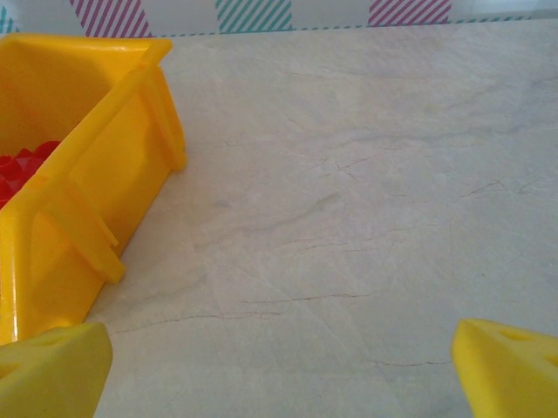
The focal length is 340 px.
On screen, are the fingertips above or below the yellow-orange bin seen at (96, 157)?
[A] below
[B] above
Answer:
A
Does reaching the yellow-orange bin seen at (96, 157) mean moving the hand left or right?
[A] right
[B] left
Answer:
B
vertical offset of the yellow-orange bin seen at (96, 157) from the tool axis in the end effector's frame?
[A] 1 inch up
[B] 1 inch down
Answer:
A
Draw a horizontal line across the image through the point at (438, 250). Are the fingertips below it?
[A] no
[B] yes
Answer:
B
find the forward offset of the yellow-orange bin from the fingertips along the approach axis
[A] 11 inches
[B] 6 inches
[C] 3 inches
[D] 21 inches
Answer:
C
